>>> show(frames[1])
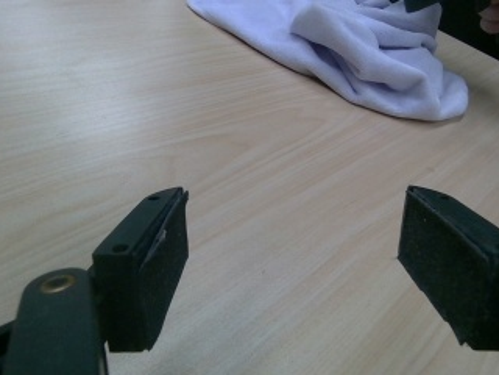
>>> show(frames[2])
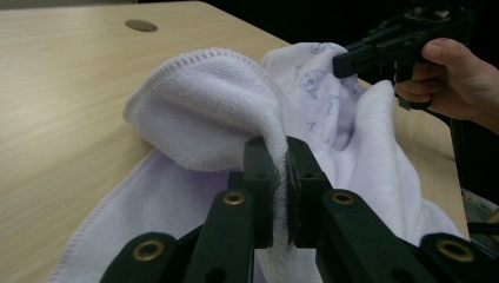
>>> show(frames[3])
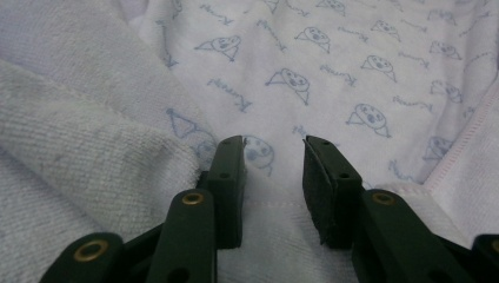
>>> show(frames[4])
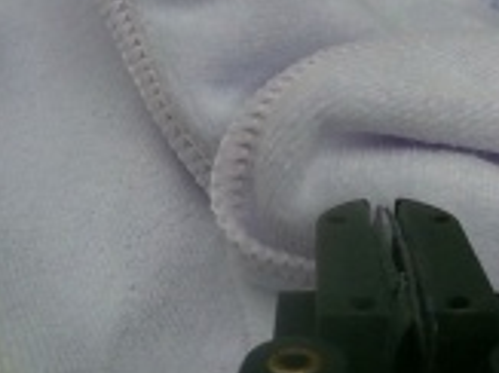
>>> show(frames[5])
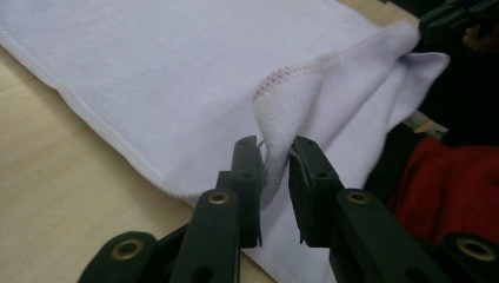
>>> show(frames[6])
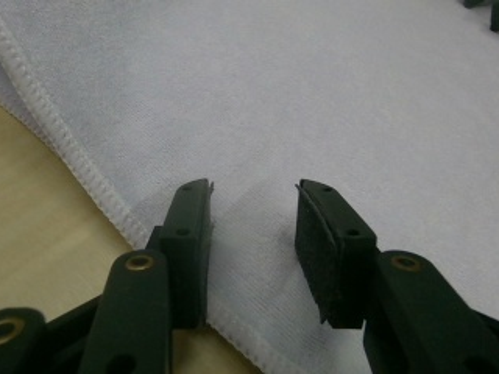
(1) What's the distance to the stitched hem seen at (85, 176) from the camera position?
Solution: 94 millimetres
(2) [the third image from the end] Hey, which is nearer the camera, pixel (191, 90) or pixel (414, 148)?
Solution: pixel (414, 148)
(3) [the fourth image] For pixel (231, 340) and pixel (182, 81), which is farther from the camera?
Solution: pixel (182, 81)
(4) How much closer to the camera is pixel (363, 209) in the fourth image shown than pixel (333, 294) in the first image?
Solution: 66 millimetres
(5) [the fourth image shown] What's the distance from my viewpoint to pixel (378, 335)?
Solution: 75 millimetres
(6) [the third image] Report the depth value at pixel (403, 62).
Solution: 224 millimetres
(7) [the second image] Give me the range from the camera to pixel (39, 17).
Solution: 340 millimetres
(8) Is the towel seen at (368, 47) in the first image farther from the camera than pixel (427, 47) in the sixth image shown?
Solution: yes
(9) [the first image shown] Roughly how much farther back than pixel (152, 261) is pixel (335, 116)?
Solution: 224 millimetres
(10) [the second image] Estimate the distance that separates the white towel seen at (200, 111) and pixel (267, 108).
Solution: 39 millimetres
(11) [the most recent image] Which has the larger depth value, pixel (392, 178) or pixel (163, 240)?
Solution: pixel (392, 178)
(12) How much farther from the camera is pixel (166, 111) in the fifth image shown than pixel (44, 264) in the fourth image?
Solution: 51 millimetres
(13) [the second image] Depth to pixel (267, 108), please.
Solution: 111 millimetres
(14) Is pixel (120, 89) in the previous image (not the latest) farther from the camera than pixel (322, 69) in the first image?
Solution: no
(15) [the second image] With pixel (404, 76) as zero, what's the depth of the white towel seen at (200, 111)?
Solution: -150 millimetres
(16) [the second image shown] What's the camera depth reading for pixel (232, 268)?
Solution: 49 millimetres
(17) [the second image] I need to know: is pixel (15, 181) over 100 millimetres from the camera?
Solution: yes
